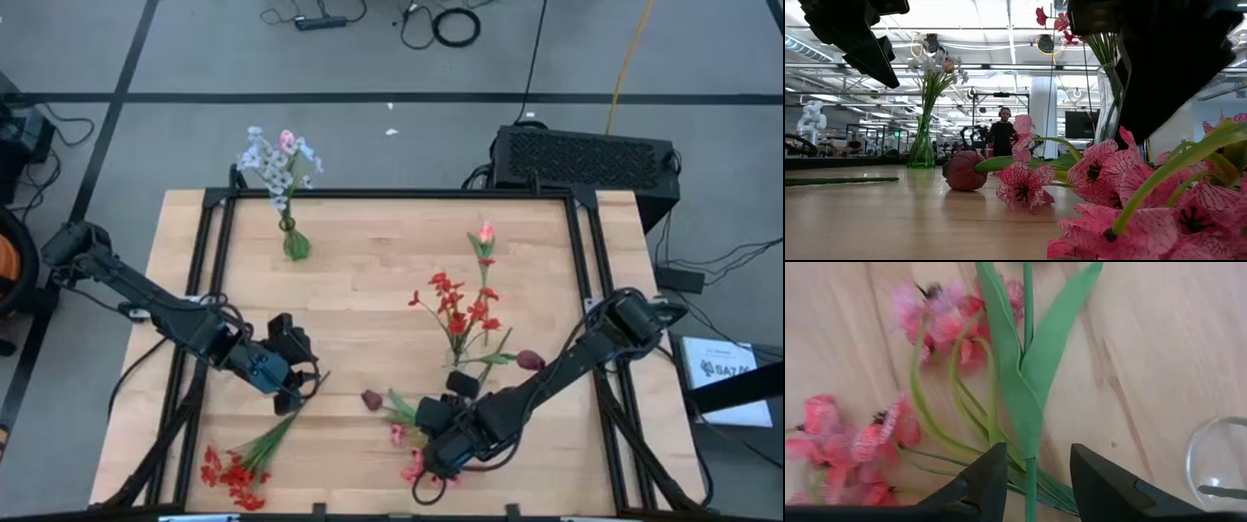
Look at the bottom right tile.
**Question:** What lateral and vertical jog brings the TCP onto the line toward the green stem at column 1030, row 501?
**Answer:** Left by 0.4 cm, down by 2.5 cm

